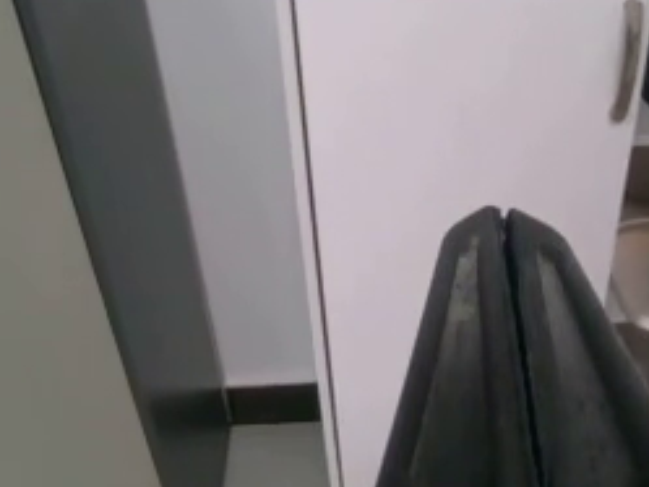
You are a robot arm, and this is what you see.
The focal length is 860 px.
Pixel <360, 454> is farther from the camera than pixel <619, 53> by 251 millimeters.
Relative to the camera, pixel <441, 118> sits at a depth of 600 millimeters.
The distance between the lens and pixel <381, 178> is 629 millimeters.
